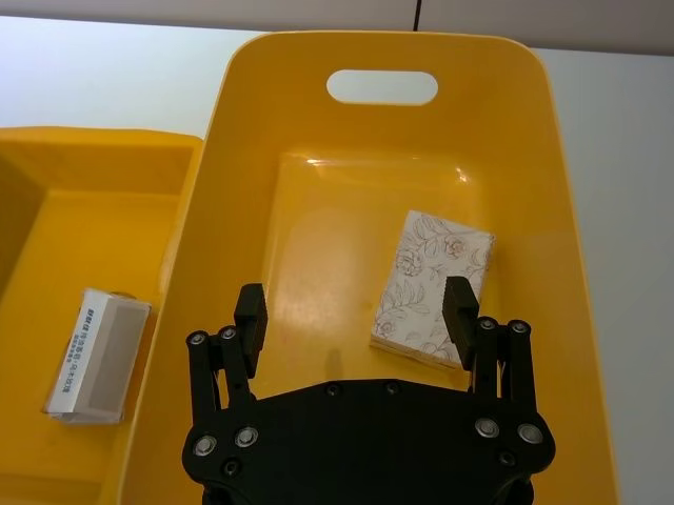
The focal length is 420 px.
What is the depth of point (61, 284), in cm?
32.3
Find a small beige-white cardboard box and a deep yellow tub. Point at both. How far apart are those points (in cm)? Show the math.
Small beige-white cardboard box: pixel (432, 278), depth ~ 28.9 cm
Deep yellow tub: pixel (222, 189), depth ~ 26.5 cm
Offset across the image ~ 15.1 cm
Depth offset = 28.9 - 26.5 = 2.4 cm
Distance = sqrt(offset across the image**2 + depth offset**2) = sqrt(15.1**2 + 2.4**2) = 15.3 cm
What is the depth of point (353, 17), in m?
0.403
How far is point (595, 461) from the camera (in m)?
0.172
